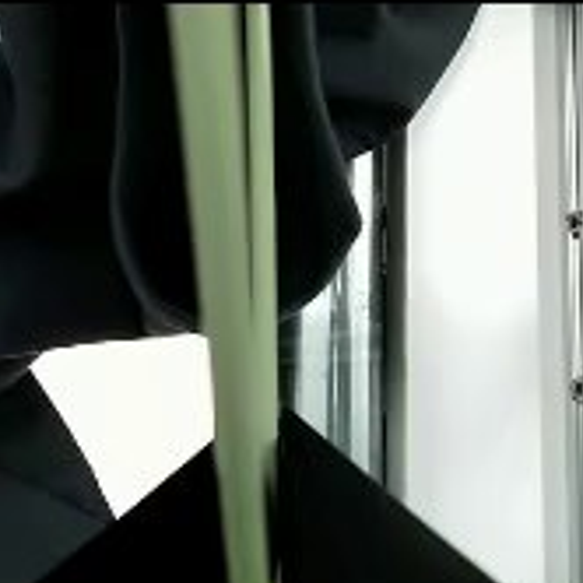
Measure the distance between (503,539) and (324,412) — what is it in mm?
89

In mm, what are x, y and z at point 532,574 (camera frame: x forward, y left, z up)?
(335, -95, -112)

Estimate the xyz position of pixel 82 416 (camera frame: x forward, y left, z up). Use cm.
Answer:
(28.4, 7.1, -4.3)

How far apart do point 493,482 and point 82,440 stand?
6.37 inches

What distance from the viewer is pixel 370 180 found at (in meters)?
0.338

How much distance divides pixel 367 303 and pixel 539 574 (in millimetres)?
127

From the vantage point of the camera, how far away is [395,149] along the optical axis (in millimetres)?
344

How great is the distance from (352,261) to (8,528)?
0.521ft

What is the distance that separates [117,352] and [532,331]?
170mm

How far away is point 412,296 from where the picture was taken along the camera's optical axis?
337 mm

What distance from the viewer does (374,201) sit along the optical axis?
0.337m

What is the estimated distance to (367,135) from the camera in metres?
0.335

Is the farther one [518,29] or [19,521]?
[518,29]

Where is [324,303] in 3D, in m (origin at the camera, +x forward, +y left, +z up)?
(0.325, -0.013, -0.005)

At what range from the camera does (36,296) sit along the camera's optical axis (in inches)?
9.86

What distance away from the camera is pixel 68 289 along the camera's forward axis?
9.99 inches

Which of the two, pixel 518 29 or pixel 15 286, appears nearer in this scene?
pixel 15 286

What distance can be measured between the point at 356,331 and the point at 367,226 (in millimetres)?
42

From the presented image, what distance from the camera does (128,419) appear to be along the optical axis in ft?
0.954

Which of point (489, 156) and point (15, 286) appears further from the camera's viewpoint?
point (489, 156)

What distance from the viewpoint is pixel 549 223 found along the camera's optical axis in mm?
361
